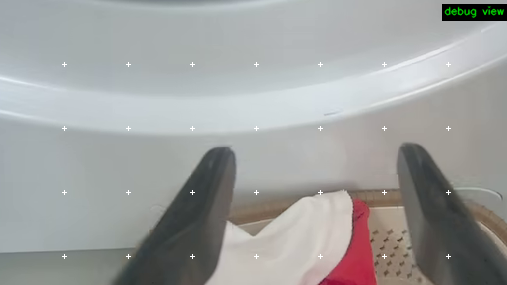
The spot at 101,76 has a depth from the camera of 0.226 meters.
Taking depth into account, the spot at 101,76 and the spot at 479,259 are 0.203 meters apart.
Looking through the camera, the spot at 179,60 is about 0.217 meters away.
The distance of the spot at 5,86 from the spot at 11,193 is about 0.113 meters.
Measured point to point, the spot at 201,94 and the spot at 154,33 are 0.049 meters apart.
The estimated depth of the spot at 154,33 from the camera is 0.200 meters.
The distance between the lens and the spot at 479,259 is 0.067 meters.
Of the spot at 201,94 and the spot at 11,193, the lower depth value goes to the spot at 201,94.
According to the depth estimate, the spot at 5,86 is 0.227 meters from the camera.
